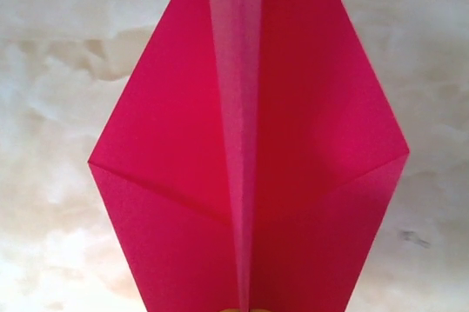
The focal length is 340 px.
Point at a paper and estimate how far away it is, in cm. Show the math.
Location: (210, 153)
Edges: (90, 163), (404, 163)
Size in pixels = 404 - 90 = 314 px
Physical size: about 8.2 cm
Distance = focal length * physical size / size in pixels = 340 * 8.2 / 314 = 8.9 cm
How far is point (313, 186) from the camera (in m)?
0.089
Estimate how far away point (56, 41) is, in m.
0.172
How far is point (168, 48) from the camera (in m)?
0.091
